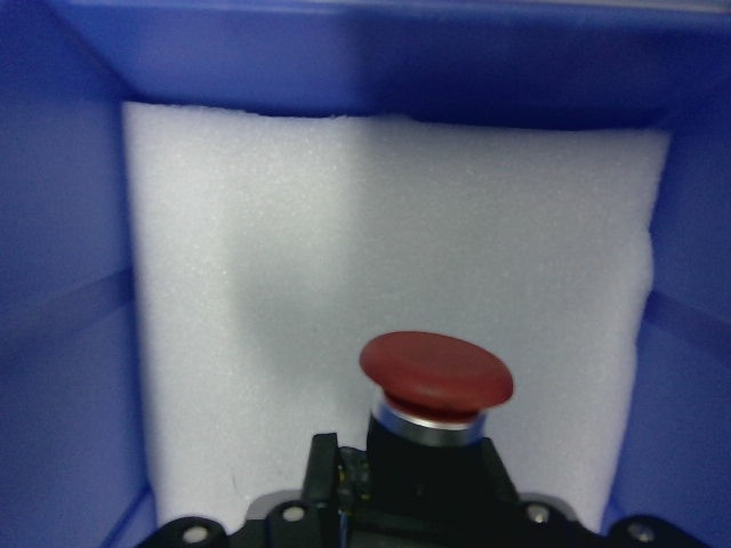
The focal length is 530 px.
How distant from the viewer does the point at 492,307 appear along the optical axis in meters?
0.184

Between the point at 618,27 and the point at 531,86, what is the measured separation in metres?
0.029

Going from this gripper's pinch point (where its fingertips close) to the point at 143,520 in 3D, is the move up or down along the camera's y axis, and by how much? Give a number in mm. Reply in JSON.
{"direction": "down", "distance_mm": 30}

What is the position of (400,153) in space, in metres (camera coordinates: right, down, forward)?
(0.010, -0.040, 0.171)

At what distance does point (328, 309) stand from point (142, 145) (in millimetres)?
80

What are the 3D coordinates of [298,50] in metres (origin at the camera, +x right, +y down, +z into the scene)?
(-0.019, -0.061, 0.142)

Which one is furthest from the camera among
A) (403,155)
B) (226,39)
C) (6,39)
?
(403,155)

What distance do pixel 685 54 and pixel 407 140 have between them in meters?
0.079

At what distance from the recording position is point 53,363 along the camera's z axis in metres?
0.140

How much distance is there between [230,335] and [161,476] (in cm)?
6.3

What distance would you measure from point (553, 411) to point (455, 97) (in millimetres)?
116

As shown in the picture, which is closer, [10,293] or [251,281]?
[10,293]

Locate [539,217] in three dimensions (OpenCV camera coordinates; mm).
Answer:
(57, -20, 177)

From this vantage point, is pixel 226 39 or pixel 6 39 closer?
pixel 6 39

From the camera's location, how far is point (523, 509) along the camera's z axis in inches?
4.46

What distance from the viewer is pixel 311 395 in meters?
0.191

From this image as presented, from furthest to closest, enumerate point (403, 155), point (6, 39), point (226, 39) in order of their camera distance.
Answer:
1. point (403, 155)
2. point (226, 39)
3. point (6, 39)

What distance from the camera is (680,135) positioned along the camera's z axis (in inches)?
6.53

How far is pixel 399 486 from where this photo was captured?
131 millimetres

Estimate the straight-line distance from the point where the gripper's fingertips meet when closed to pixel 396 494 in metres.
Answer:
0.029

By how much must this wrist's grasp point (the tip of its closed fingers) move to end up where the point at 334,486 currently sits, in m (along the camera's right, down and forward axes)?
(-0.021, -0.006, -0.031)

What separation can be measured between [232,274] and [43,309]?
58 mm

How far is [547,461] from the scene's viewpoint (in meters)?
0.198

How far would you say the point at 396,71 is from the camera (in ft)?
0.490

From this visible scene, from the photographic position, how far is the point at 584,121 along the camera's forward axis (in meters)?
0.170

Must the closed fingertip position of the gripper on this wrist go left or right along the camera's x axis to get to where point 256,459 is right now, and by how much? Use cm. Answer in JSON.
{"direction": "left", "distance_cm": 5.4}

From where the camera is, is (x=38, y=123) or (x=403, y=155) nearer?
(x=38, y=123)
